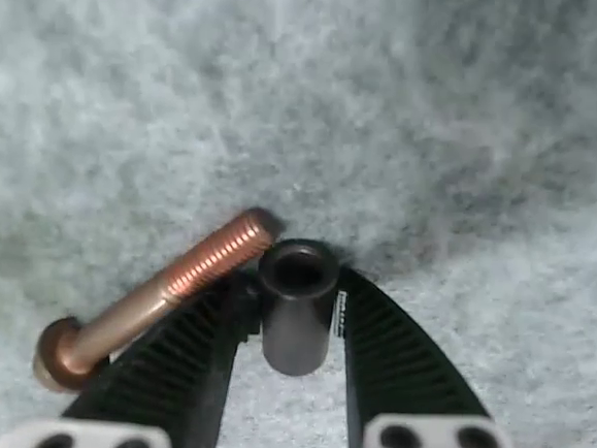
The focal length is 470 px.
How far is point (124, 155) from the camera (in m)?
0.089
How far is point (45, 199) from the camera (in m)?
0.096
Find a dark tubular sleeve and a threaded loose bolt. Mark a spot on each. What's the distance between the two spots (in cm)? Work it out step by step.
Dark tubular sleeve: at (298, 333), depth ≈ 10.5 cm
Threaded loose bolt: at (163, 287), depth ≈ 11.0 cm
Gap in the image plane ≈ 3.3 cm
Depth gap = 11.0 - 10.5 = 0.5 cm
Total distance = √(gap in the image plane² + depth gap²) = √(3.3² + 0.5²) = 3.3 cm
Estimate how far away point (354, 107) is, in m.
0.083
